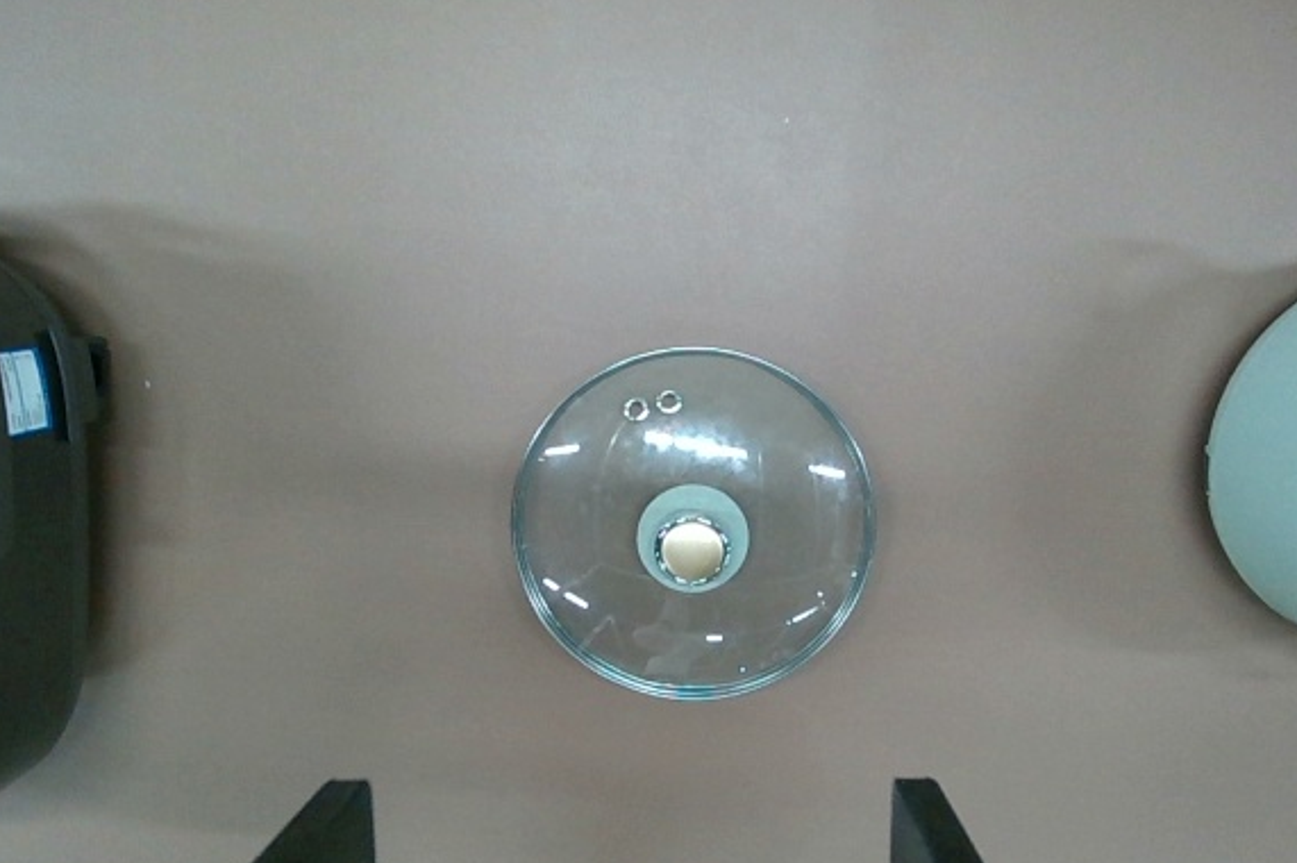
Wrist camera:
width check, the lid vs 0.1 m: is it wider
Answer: yes
